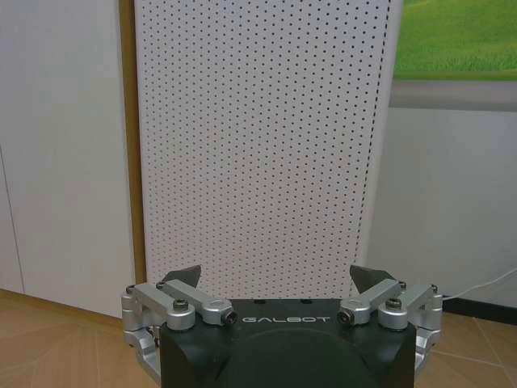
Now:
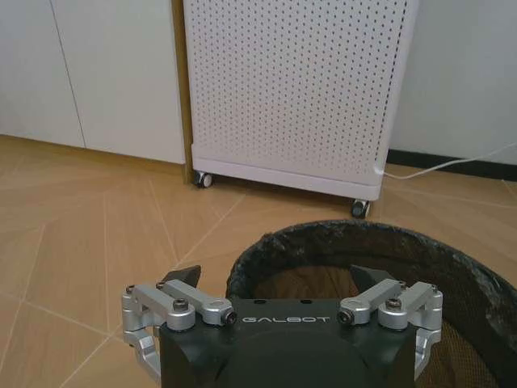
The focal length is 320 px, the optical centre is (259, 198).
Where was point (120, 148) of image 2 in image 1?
[64, 298]
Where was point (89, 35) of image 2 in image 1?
[39, 186]
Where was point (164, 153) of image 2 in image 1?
[114, 308]
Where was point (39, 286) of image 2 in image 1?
out of view
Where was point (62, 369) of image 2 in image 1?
out of view
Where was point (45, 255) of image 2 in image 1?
out of view
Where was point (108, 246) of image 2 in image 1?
out of view
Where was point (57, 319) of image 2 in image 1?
out of view
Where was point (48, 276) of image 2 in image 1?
out of view
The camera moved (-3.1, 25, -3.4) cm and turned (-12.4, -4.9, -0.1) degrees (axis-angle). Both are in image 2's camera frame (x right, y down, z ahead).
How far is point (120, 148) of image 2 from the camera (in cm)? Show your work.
Same point in image 1: (64, 298)
Lens distortion: small
With the camera's turn undone = (64, 298) rotated by (12.4, 4.9, 0.1) degrees = (107, 223)
Shift in y = 223 - 148 = 75 px
Pixels from centre = 223 - 198 = 25 px
Depth = (focal length × move down - pixels from centre × move ahead) / shift = (320 × 25 - 25 × (-3.4)) / 75 = (8000 - (-85)) / 75 = 8085 / 75 = 107.8 cm
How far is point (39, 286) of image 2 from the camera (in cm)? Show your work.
Same point in image 1: out of view, so can't triangulate
Depth ≈ 61.7 cm
